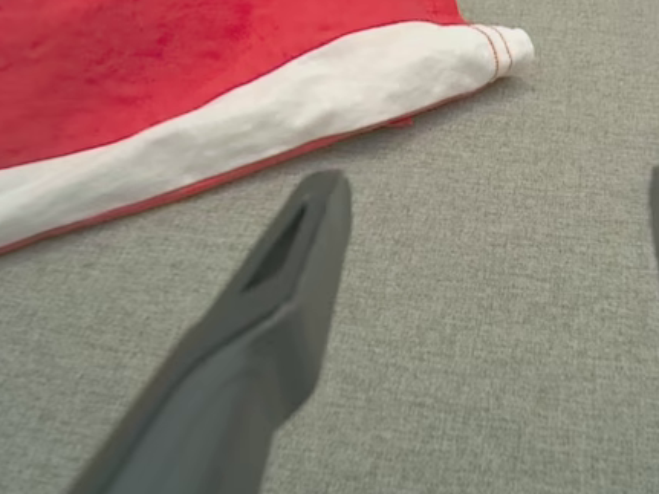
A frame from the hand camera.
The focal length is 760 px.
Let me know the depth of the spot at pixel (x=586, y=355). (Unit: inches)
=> approx. 8.5 in
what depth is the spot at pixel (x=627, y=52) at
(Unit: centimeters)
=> approx. 30.5 cm
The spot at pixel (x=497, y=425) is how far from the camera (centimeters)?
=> approx. 20.9 cm
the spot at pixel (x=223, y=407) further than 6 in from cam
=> no
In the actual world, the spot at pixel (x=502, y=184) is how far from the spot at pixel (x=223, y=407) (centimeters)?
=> approx. 19.8 cm
